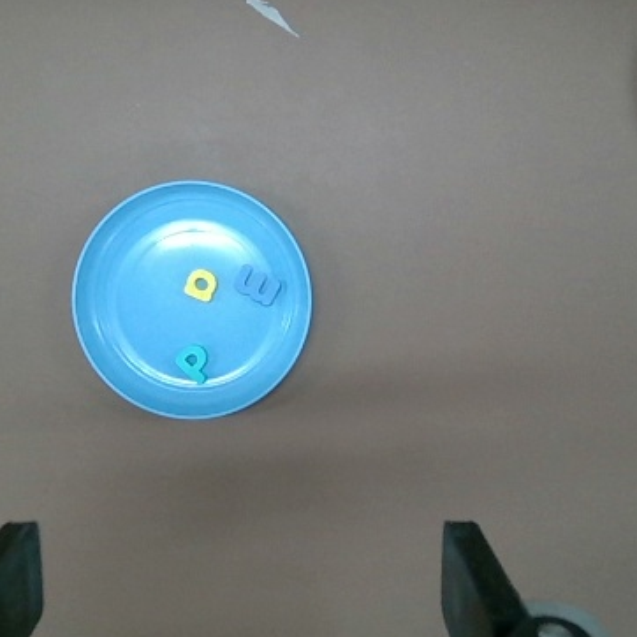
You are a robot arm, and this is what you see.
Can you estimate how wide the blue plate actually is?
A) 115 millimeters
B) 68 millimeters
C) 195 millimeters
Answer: C
